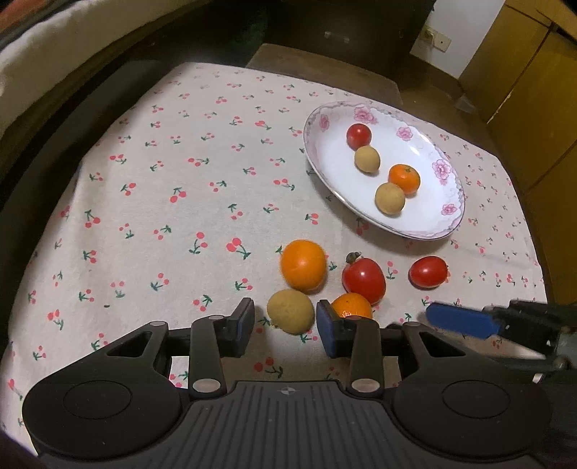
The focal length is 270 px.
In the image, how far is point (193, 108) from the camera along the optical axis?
0.885ft

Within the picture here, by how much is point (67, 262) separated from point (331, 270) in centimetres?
20.9

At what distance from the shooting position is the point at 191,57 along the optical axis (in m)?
0.361

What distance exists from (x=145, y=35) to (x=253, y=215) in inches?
11.56

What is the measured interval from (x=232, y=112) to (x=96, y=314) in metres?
0.249

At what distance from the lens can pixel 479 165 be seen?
349 millimetres

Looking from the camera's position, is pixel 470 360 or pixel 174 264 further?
pixel 174 264

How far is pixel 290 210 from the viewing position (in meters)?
0.229

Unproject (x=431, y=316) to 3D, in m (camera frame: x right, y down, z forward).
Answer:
(0.107, 0.054, 0.175)

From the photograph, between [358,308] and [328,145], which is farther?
[328,145]

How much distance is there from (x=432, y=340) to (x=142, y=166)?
0.820 feet

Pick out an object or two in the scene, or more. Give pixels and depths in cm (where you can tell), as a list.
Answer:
- tan fruit (290, 311): 16.8 cm
- cloth (152, 202): 20.1 cm
- plate (326, 170)

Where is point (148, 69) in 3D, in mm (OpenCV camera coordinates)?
(-179, -225, 261)

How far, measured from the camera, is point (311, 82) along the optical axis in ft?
1.142

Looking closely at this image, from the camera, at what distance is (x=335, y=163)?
0.848 feet

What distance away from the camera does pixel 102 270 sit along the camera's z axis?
164mm

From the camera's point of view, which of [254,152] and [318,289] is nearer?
[318,289]

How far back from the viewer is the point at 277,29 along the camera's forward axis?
2.523 feet
